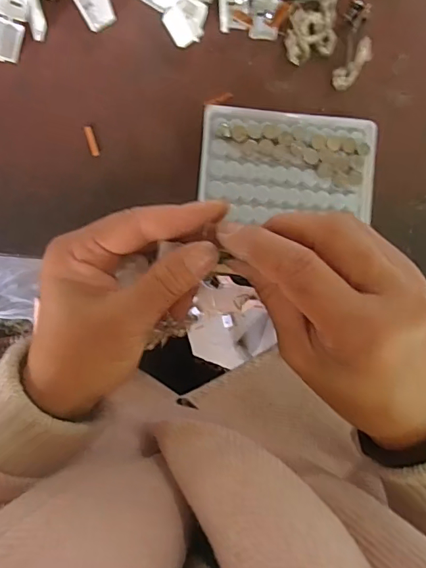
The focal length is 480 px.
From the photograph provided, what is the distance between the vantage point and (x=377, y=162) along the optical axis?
371 millimetres

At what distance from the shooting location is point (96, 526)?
22.7cm

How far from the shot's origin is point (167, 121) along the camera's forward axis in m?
0.348

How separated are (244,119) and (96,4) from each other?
133 millimetres

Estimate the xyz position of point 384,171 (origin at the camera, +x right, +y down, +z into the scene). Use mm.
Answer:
(130, -86, 372)

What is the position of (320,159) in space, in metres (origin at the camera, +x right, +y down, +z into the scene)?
(0.079, -0.093, 0.362)

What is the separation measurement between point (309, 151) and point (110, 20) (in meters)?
0.175

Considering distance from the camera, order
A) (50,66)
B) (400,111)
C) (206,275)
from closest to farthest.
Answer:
1. (206,275)
2. (50,66)
3. (400,111)

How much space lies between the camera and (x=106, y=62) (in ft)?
1.145

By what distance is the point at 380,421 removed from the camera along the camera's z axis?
231mm

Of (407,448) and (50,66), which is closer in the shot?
(407,448)

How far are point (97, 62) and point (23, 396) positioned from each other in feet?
0.812

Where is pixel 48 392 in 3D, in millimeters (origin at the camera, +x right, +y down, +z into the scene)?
(-84, 55, 241)

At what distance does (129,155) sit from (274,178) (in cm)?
11.0

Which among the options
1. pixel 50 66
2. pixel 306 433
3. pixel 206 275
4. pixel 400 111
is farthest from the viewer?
pixel 306 433

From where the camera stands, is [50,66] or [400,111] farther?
[400,111]

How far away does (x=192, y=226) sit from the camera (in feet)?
0.772

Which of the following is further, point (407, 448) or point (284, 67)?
point (284, 67)

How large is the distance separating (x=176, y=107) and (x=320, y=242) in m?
0.192

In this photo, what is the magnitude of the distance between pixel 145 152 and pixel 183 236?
0.458 ft

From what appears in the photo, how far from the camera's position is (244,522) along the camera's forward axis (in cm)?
21.1

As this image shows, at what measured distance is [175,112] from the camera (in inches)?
13.71

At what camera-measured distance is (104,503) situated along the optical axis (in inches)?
9.42
